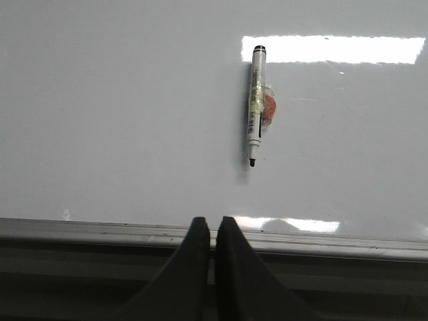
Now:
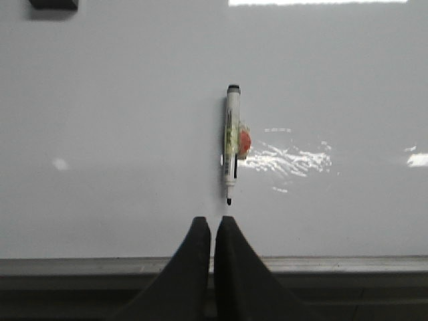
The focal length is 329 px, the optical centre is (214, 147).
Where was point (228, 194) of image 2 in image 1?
[251, 154]
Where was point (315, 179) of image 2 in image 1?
[346, 150]
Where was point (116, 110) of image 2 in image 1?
[137, 70]
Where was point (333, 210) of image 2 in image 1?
[367, 185]
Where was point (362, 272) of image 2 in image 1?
[405, 256]
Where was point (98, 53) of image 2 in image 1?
[125, 18]
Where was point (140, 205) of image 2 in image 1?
[154, 167]
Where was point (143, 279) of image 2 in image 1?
[150, 252]
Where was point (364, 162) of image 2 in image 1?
[398, 135]
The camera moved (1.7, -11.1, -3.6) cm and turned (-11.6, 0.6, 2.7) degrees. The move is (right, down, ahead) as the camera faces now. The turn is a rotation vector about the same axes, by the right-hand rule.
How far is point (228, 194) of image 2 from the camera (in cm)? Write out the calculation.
Match in image 1: (251, 154)
Lens distortion: small
With the camera's turn undone = (251, 154) rotated by (11.6, -0.6, -2.7) degrees = (247, 85)
Shift in y = 85 - 194 = -109 px
Pixels from centre = 85 - 147 = -62 px
Depth = (focal length · move down - pixels from centre · move ahead) / shift = (329 · (-11.1) - (-62) · (-3.6)) / (-109) = (-3651.9 - 223.2) / (-109) = -3875.1 / (-109) = 35.6 cm
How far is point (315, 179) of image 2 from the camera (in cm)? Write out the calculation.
Match in image 1: (346, 150)
Lens distortion: small
With the camera's turn undone = (346, 150) rotated by (11.6, -0.6, -2.7) degrees = (343, 76)
Shift in y = 76 - 179 = -103 px
Pixels from centre = 76 - 147 = -71 px
Depth = (focal length · move down - pixels from centre · move ahead) / shift = (329 · (-11.1) - (-71) · (-3.6)) / (-103) = (-3651.9 - 255.6) / (-103) = -3907.5 / (-103) = 37.9 cm
